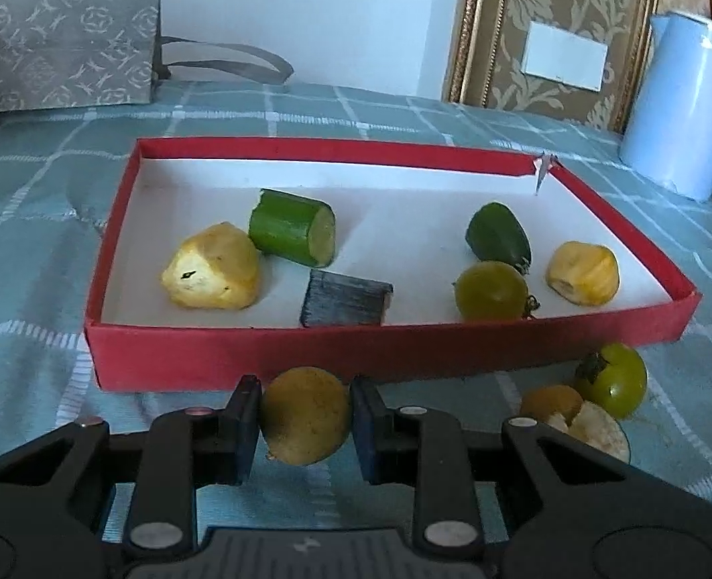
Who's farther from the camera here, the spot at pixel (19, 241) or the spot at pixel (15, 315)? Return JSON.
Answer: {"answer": "spot at pixel (19, 241)"}
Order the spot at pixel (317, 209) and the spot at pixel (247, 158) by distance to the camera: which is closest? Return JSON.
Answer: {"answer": "spot at pixel (317, 209)"}
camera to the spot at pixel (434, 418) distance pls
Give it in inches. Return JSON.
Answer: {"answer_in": 3.9}
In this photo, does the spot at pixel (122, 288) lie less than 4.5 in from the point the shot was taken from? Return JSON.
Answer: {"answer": false}
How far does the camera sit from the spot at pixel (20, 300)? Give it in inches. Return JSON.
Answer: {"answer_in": 7.8}
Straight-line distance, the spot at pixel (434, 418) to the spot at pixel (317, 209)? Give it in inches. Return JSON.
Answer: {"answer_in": 6.2}
